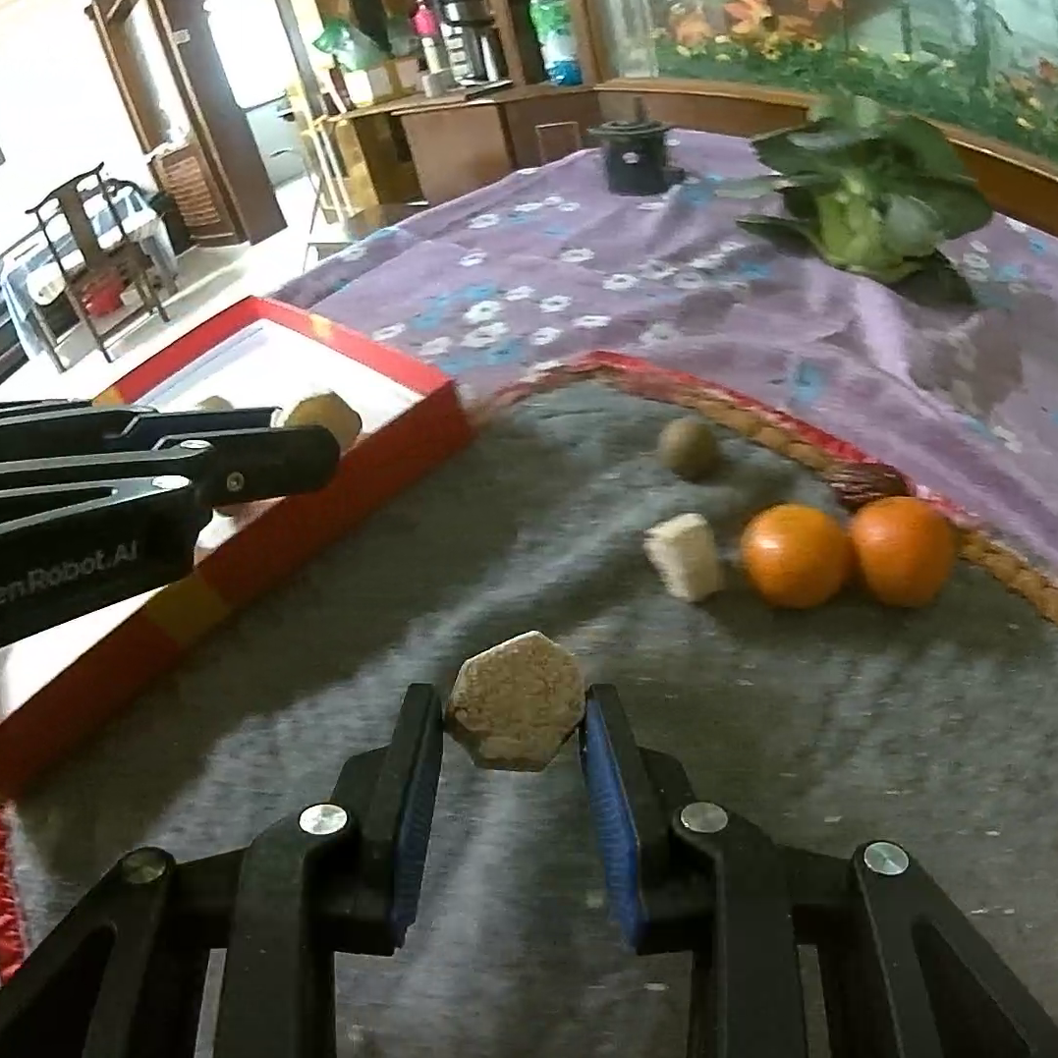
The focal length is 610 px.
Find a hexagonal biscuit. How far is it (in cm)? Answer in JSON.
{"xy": [513, 710], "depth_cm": 11.3}
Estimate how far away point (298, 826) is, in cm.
7.4
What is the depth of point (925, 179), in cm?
22.8
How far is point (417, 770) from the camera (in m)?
0.092
